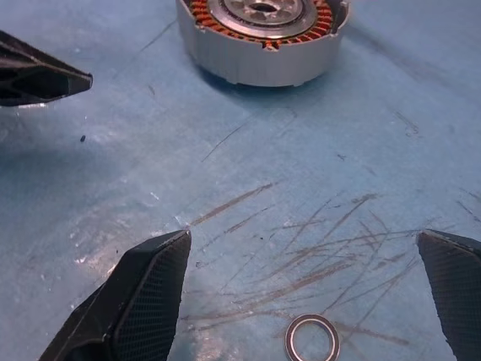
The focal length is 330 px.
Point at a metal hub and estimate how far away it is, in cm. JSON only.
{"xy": [262, 19], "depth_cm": 17.5}
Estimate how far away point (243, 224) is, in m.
0.144
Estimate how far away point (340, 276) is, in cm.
13.7
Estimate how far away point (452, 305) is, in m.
0.082
